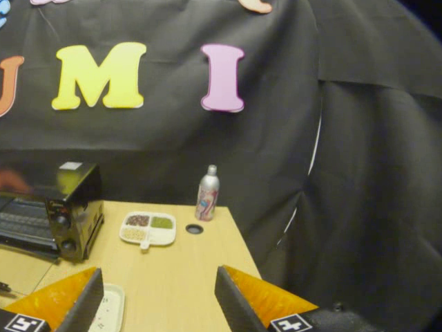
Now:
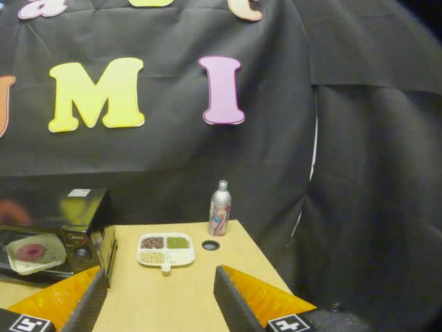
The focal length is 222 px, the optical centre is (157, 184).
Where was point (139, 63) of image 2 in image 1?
[142, 48]
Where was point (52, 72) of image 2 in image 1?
[58, 54]
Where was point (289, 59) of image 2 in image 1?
[296, 52]
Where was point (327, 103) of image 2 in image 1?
[332, 99]
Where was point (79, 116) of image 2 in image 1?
[80, 95]
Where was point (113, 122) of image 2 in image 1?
[113, 102]
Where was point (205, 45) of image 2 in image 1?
[209, 33]
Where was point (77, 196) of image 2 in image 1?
[69, 169]
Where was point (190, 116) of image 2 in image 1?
[188, 101]
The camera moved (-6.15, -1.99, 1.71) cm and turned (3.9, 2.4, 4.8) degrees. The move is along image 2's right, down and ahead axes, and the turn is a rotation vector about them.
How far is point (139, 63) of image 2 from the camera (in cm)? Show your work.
In image 1: (142, 48)
Lens distortion: too large to triangulate
Estimated depth ≈ 67.7 cm
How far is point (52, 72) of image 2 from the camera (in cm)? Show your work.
In image 1: (58, 54)
Lens distortion: too large to triangulate
Estimated depth ≈ 65.3 cm
